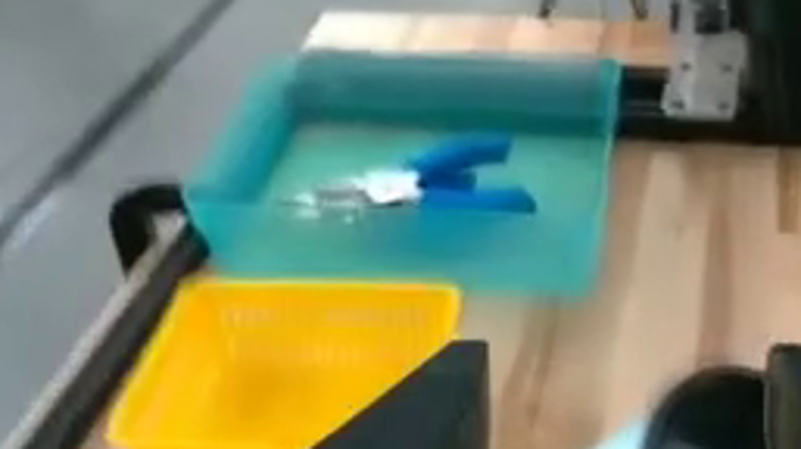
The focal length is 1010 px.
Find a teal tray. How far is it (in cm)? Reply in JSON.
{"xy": [344, 113], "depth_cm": 83.2}
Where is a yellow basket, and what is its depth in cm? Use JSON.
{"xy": [272, 353], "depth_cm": 61.5}
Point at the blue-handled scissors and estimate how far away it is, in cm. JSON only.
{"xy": [434, 182], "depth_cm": 72.7}
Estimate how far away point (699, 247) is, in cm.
67.9
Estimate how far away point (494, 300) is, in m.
0.653
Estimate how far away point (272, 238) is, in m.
0.669
